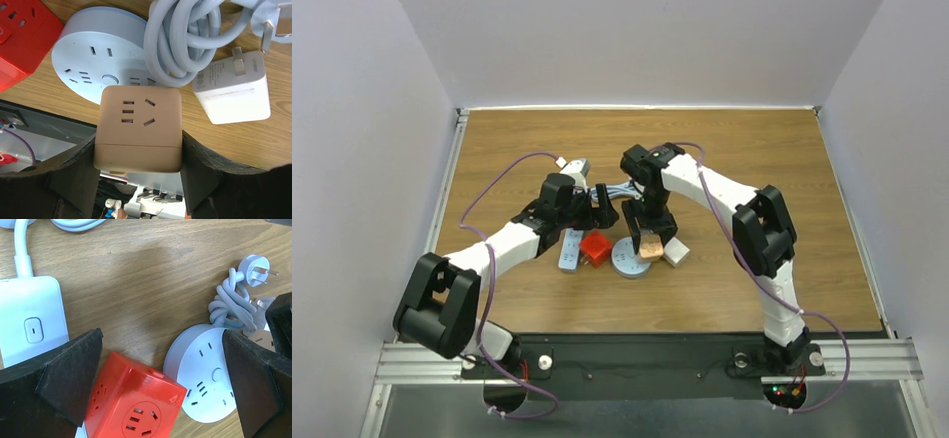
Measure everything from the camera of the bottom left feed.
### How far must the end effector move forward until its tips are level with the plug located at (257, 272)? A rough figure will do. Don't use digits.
eleven centimetres

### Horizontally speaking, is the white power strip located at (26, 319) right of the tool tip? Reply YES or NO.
NO

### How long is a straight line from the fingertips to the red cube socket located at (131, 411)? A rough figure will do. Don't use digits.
seven centimetres

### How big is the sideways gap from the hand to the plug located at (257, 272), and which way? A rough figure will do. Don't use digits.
right: ten centimetres

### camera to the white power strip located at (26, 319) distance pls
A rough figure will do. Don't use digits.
sixteen centimetres

